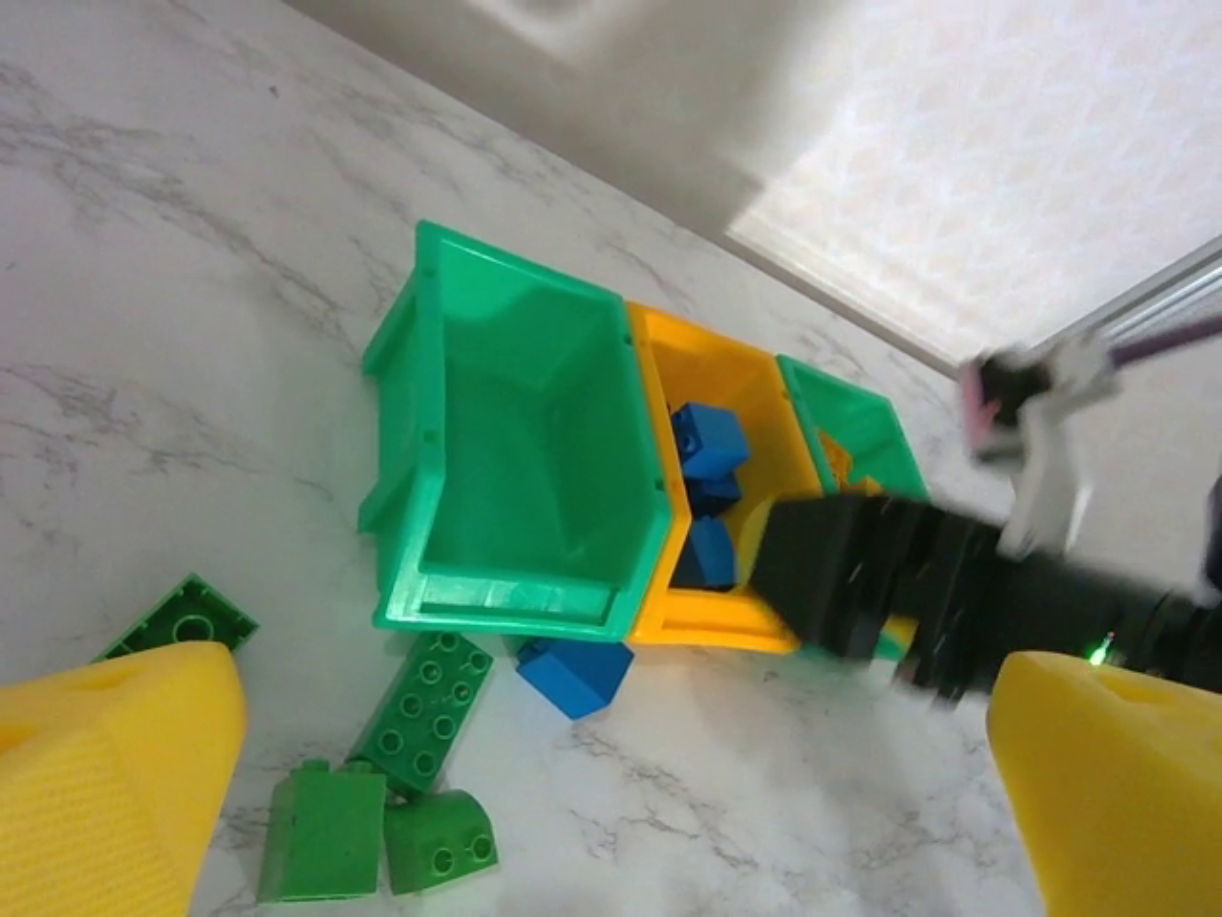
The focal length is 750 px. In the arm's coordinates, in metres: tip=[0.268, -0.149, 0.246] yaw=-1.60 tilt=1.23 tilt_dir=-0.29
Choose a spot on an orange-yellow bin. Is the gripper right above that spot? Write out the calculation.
Orange-yellow bin: at (690, 363)
Spot straight below the gripper: (209, 873)
Offset right in the image ≈ 0.170 m
Offset up in the image ≈ 0.275 m
Image right, in the arm's axes = (cos(yaw), sin(yaw)) = (cos(-1.60), sin(-1.60)) = (-0.029, -1.000)
Image up, in the arm's axes = (-sin(yaw), cos(yaw)) = (1.000, -0.029)
Move = offset right · image right + offset up · image up = 0.170 · (-0.029, -1.000) + 0.275 · (1.000, -0.029) = (0.270, -0.178) m
New position = tip + move = (0.268, -0.149) + (0.270, -0.178) = (0.538, -0.327) m
Distance to move = √(0.270² + (-0.178)²) = 0.323 m
Lined up (within 0.02 m)? 0.323 ≥ 0.02, so no
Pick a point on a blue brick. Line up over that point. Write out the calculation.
Blue brick: at (711, 438)
Spot straight below the gripper: (209, 873)
Offset right in the image ≈ 0.179 m
Offset up in the image ≈ 0.221 m
Image right, in the arm's axes = (cos(yaw), sin(yaw)) = (cos(-1.60), sin(-1.60)) = (-0.029, -1.000)
Image up, in the arm's axes = (-sin(yaw), cos(yaw)) = (1.000, -0.029)
Move = offset right · image right + offset up · image up = 0.179 · (-0.029, -1.000) + 0.221 · (1.000, -0.029) = (0.216, -0.185) m
New position = tip + move = (0.268, -0.149) + (0.216, -0.185) = (0.484, -0.334) m
Distance to move = √(0.216² + (-0.185)²) = 0.284 m
Lined up before moving (within 0.02 m)? 0.284 ≥ 0.02, so no
